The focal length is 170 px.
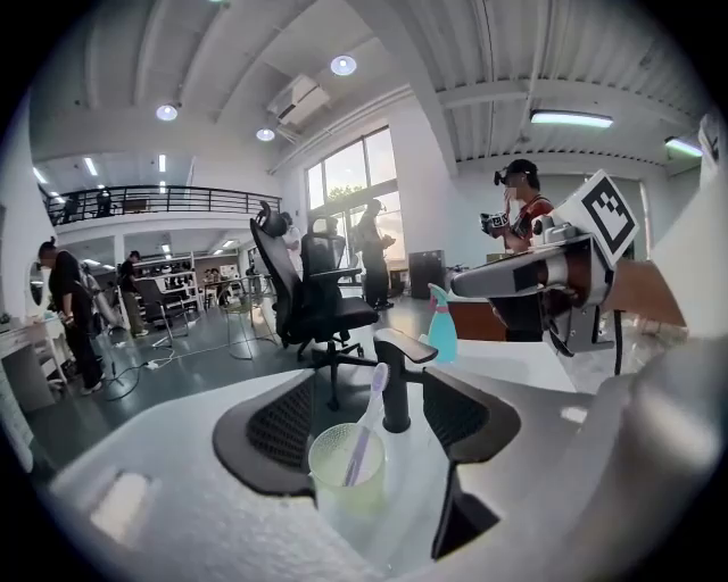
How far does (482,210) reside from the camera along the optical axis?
2.74 meters

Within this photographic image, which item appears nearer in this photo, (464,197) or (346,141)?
(464,197)

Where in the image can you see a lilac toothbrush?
[369, 413]

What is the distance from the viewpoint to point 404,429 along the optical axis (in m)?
0.23

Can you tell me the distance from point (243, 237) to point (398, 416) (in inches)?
257.19

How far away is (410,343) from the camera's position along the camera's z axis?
18.4 cm

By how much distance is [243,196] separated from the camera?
4.34 m

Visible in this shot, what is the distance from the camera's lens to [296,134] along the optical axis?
398.6 centimetres

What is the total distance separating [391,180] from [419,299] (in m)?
2.98

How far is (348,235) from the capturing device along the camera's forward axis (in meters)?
4.74

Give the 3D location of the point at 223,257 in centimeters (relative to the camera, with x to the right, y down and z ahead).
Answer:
(-476.4, -97.0, 472.6)

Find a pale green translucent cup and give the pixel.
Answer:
[340,470]

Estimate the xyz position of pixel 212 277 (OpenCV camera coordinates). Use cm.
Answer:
(-475.4, -26.5, 425.0)

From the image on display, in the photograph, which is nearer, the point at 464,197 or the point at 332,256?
the point at 332,256

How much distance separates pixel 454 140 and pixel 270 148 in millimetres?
5955

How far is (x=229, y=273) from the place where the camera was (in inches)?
186.01

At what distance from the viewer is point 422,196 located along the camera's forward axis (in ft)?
10.75

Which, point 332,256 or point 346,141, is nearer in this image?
point 332,256

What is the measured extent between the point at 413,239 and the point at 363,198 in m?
1.89
